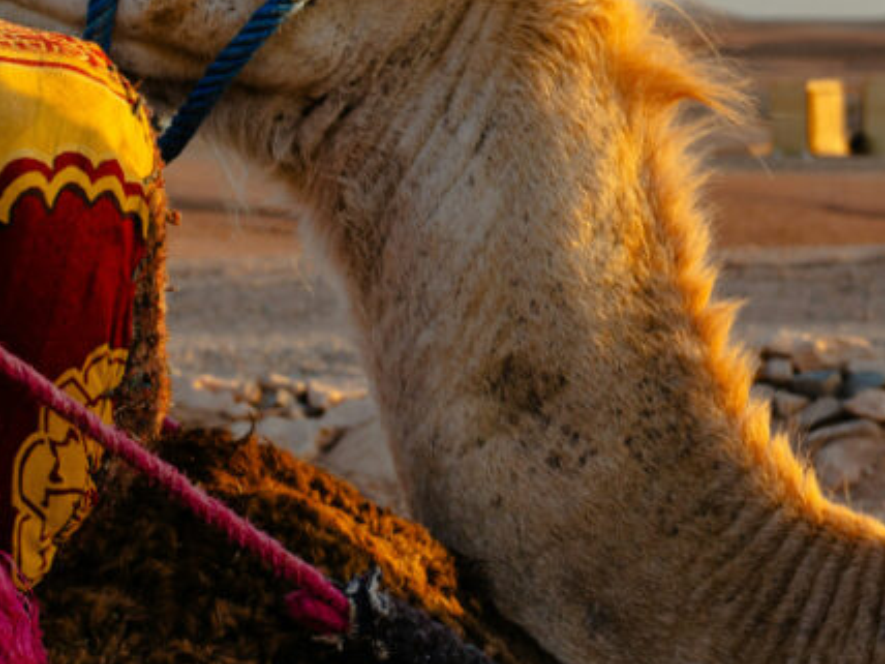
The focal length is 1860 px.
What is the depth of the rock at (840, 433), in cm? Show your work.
Endpoints: (803, 445), (879, 425)
True size: about 29.6 cm
Size in the image = sqrt((879 - 803)^2 + (445 - 425)^2) = 79 px
Distance = focal length * true size / size in the image = 1860 * 29.6 / 79 = 696.9 cm
